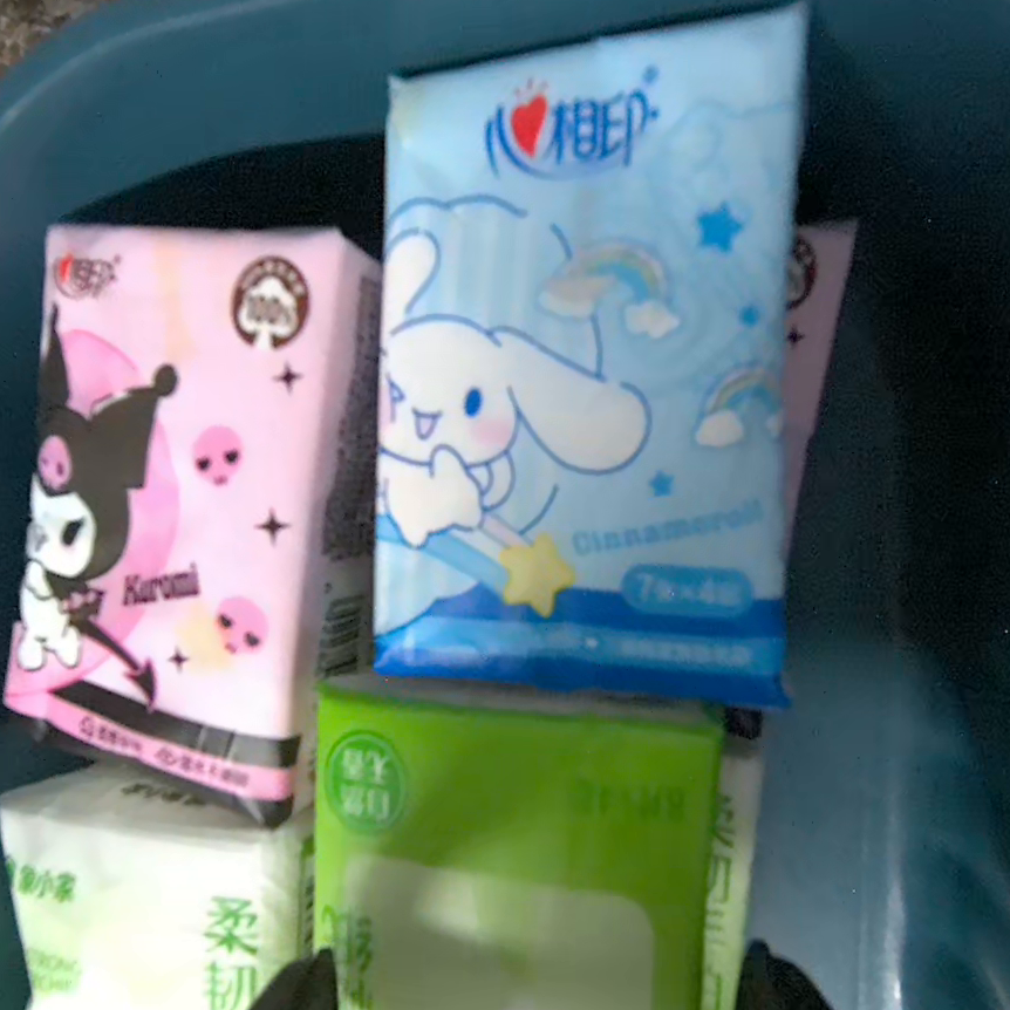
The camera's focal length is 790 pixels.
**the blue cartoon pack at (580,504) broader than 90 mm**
no

